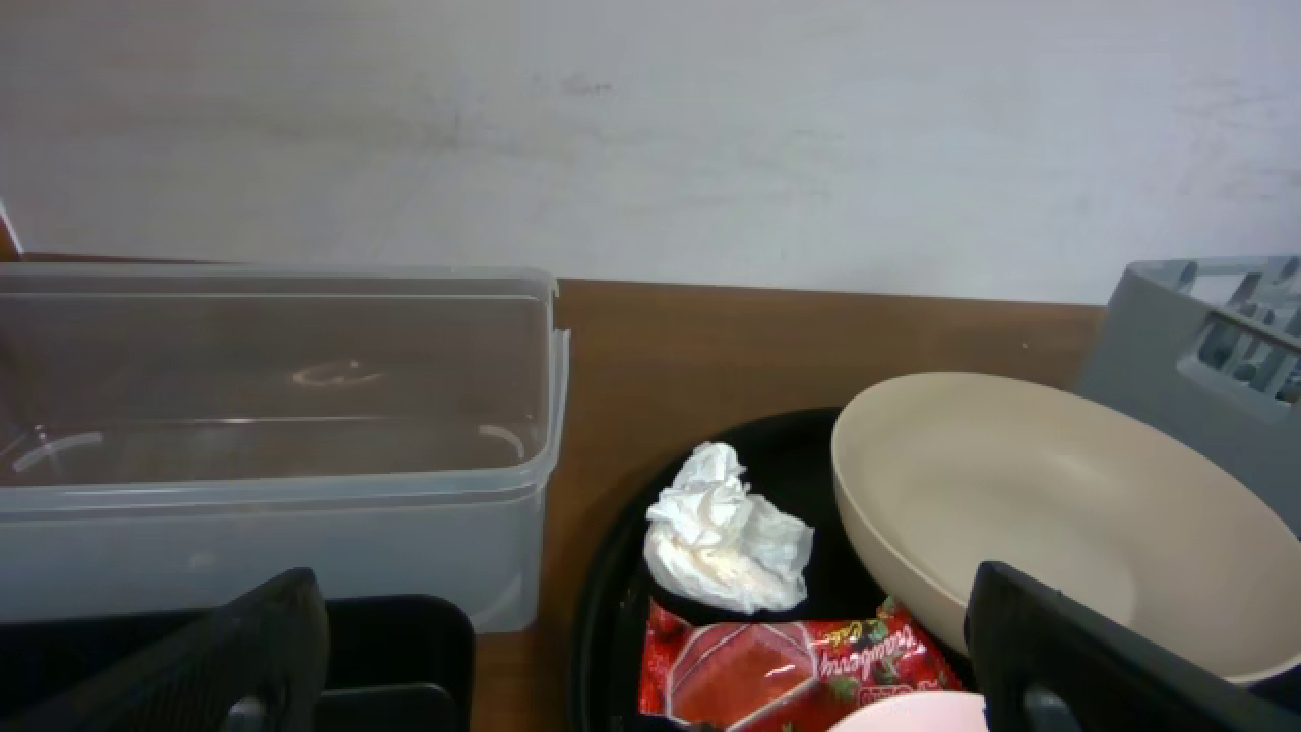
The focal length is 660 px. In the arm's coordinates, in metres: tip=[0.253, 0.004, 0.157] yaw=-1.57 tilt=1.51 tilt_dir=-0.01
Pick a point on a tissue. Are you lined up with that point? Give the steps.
Tissue: pixel (728, 547)
Spot straight below the gripper: below the image
Gap right in the image: about 0.042 m
Gap up in the image: about 0.152 m
Image right, in the arm's axes = (cos(yaw), sin(yaw)) = (cos(-1.57), sin(-1.57)) = (0.001, -1.000)
Image up, in the arm's axes = (-sin(yaw), cos(yaw)) = (1.000, 0.001)
Move = gap right * image right + gap up * image up = 0.042 * (0.001, -1.000) + 0.152 * (1.000, 0.001) = (0.152, -0.042) m
Goal = tip + move = (0.253, 0.004) + (0.152, -0.042) = (0.405, -0.038) m
Distance to move = sqrt(0.152^2 + (-0.042)^2) = 0.158 m
Lined up (within 0.02 m)? 0.158 >= 0.02, so no
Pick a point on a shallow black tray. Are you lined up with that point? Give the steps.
Shallow black tray: pixel (399, 680)
Spot straight below the gripper: below the image
Gap right in the image: about -0.090 m
Gap up in the image: about 0.096 m
Image right, in the arm's axes = (cos(yaw), sin(yaw)) = (cos(-1.57), sin(-1.57)) = (0.001, -1.000)
Image up, in the arm's axes = (-sin(yaw), cos(yaw)) = (1.000, 0.001)
Move = gap right * image right + gap up * image up = -0.090 * (0.001, -1.000) + 0.096 * (1.000, 0.001) = (0.096, 0.090) m
Goal = tip + move = (0.253, 0.004) + (0.096, 0.090) = (0.349, 0.094) m
Distance to move = sqrt(0.096^2 + 0.090^2) = 0.132 m
Lined up (within 0.02 m)? 0.132 >= 0.02, so no
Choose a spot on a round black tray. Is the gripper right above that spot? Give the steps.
Round black tray: pixel (783, 444)
Spot straight below the gripper: below the image
Gap right in the image: about 0.089 m
Gap up in the image: about 0.267 m
Image right, in the arm's axes = (cos(yaw), sin(yaw)) = (cos(-1.57), sin(-1.57)) = (0.001, -1.000)
Image up, in the arm's axes = (-sin(yaw), cos(yaw)) = (1.000, 0.001)
Move = gap right * image right + gap up * image up = 0.089 * (0.001, -1.000) + 0.267 * (1.000, 0.001) = (0.267, -0.089) m
Goal = tip + move = (0.253, 0.004) + (0.267, -0.089) = (0.520, -0.085) m
Distance to move = sqrt(0.267^2 + (-0.089)^2) = 0.281 m
Lined up (within 0.02 m)? 0.281 >= 0.02, so no
